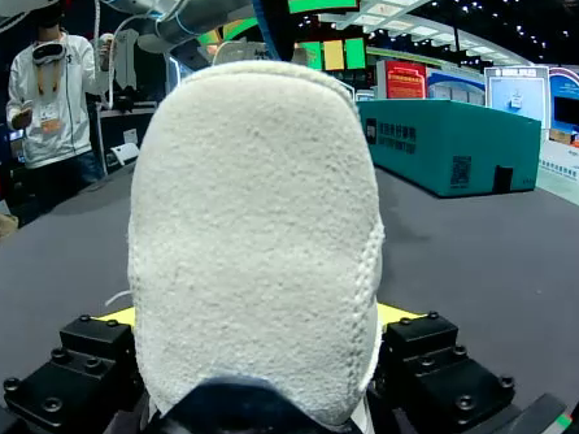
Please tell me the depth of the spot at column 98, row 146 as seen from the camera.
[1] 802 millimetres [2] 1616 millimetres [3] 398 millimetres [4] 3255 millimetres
[2]

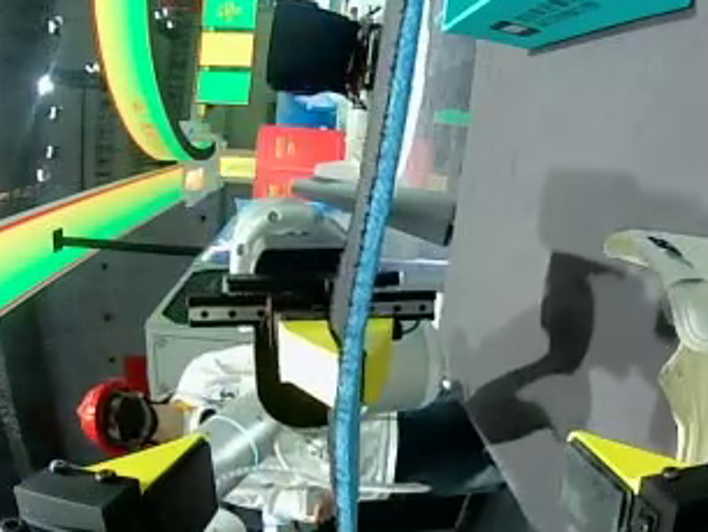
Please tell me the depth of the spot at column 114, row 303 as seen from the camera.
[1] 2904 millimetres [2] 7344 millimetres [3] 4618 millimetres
[2]

